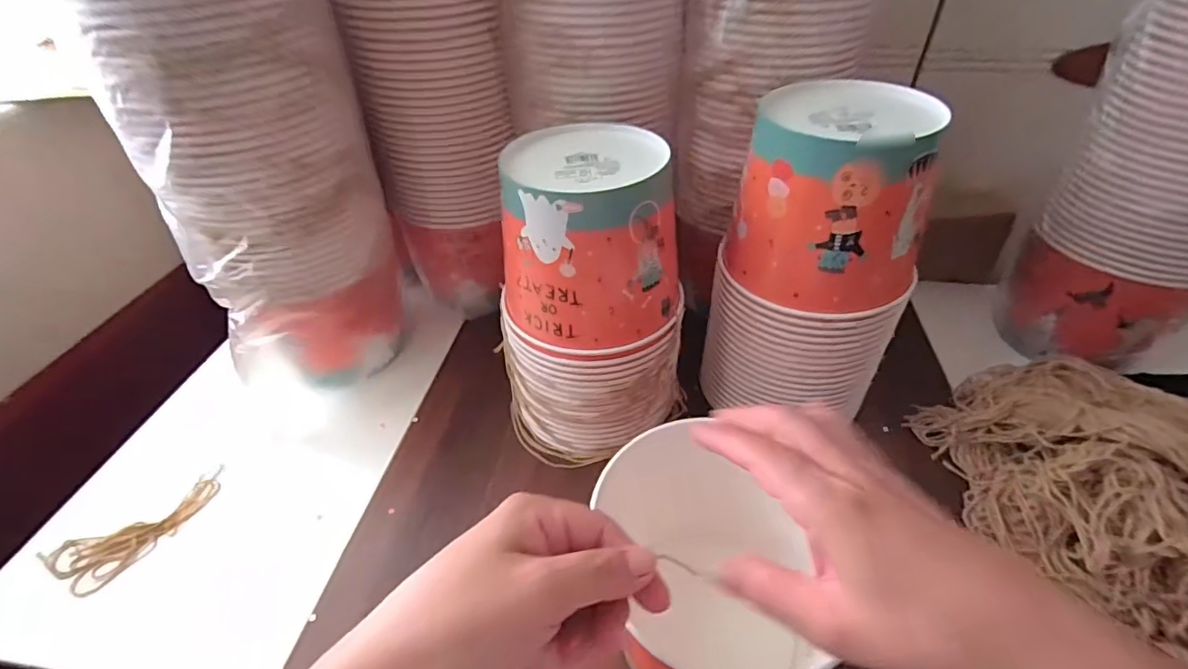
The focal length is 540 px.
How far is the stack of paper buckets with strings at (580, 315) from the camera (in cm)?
48.3
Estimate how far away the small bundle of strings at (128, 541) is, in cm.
47.1
